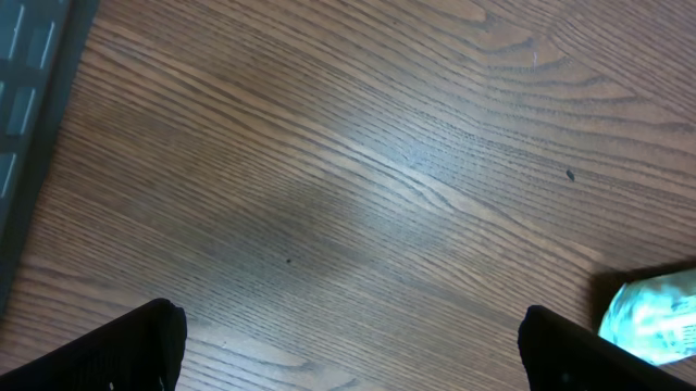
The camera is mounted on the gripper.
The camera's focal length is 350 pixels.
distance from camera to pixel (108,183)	237 millimeters
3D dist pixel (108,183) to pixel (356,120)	174 millimeters
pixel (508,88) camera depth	254 millimeters
